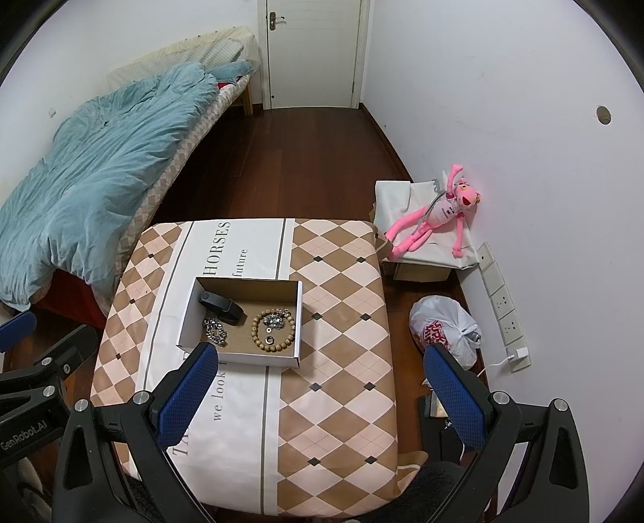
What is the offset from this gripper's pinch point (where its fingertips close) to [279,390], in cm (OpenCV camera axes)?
(-6.2, 14.0, 21.5)

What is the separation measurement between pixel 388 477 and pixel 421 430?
0.493 metres

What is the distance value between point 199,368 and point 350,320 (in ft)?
1.121

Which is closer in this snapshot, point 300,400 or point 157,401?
point 157,401

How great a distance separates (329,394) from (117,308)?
459mm

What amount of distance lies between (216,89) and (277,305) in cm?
135.9

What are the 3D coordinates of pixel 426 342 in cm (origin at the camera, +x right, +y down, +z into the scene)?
(32.9, 21.3, 70.1)

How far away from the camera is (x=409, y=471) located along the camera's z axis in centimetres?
30.4

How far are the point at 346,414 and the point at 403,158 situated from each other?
4.740ft

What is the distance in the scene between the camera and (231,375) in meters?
0.351

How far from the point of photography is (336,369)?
0.366m

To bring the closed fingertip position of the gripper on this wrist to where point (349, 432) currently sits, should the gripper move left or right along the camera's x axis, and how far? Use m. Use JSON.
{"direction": "right", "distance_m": 0.042}

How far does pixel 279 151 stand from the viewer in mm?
1527

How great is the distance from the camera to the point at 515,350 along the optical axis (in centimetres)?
49.6

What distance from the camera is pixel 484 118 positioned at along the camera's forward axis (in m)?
0.578

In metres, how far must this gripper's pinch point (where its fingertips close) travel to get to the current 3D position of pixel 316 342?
0.271

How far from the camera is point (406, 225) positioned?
0.869 metres

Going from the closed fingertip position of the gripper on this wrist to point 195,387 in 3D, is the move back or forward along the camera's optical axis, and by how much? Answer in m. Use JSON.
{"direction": "back", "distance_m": 0.047}

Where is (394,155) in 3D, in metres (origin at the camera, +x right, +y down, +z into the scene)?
(0.483, -0.772, 1.435)

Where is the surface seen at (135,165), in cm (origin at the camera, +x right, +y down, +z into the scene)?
(-53.3, -31.3, 52.1)

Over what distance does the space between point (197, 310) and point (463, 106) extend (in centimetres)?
106.3

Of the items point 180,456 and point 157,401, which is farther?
point 180,456

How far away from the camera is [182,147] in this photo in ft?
2.525

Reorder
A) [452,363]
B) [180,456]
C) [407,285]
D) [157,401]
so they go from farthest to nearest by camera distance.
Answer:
[407,285] → [180,456] → [452,363] → [157,401]

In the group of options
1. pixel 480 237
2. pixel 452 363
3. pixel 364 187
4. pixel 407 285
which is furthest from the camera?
pixel 364 187

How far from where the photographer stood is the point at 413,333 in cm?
79.8

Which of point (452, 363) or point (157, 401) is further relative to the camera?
point (452, 363)
